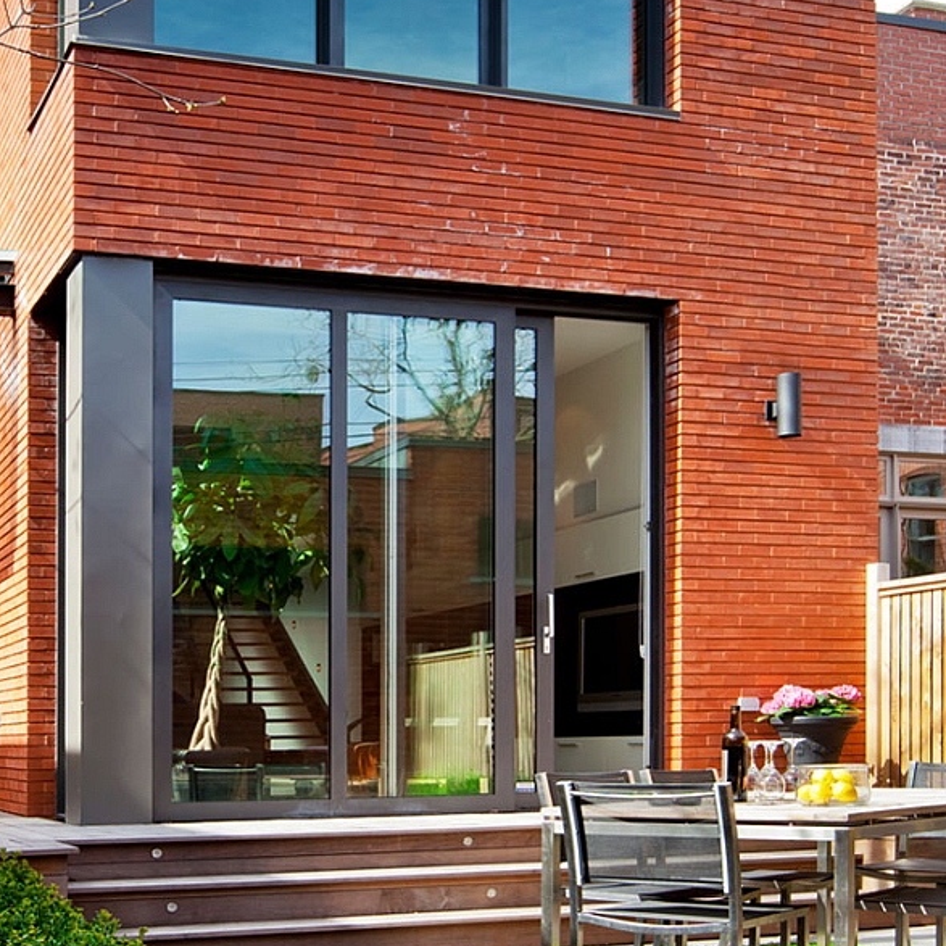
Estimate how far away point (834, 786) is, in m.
6.71
